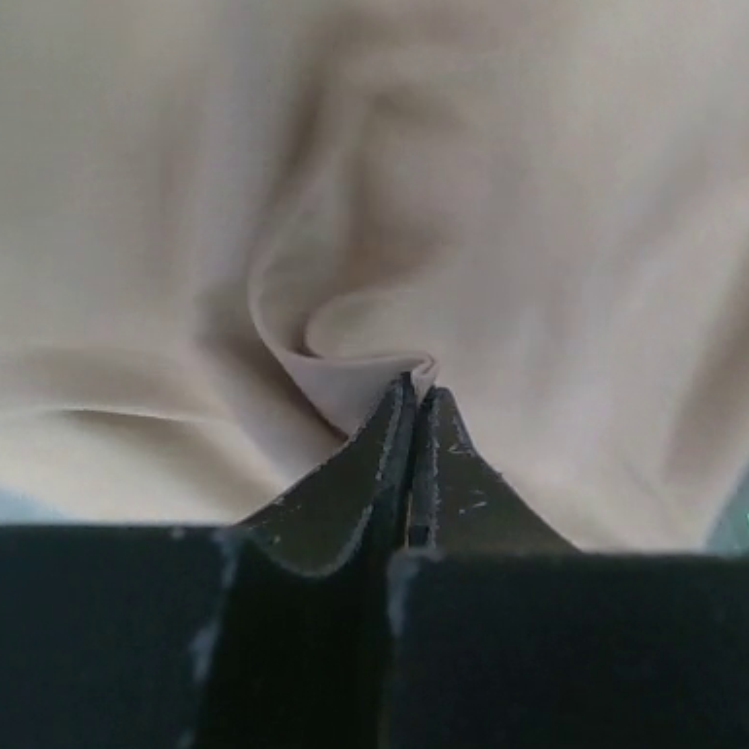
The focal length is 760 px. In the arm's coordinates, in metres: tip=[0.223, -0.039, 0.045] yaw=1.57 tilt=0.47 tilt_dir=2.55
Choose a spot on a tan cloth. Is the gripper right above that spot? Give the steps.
Tan cloth: at (679, 141)
Spot straight below the gripper: (387, 312)
Offset right in the picture ≈ 0.074 m
Offset up in the picture ≈ 0.035 m
Picture right, in the arm's axes = (cos(yaw), sin(yaw)) = (cos(1.57), sin(1.57)) = (0.001, 1.000)
Picture up, in the arm's axes = (-sin(yaw), cos(yaw)) = (-1.000, 0.001)
Move = offset right × picture right + offset up × picture up = 0.074 × (0.001, 1.000) + 0.035 × (-1.000, 0.001) = (-0.035, 0.074) m
Goal = tip + move = (0.223, -0.039) + (-0.035, 0.074) = (0.188, 0.035) m
Distance to move = √((-0.035)² + 0.074²) = 0.082 m
Lined up (within 0.02 m)? 0.082 ≥ 0.02, so no
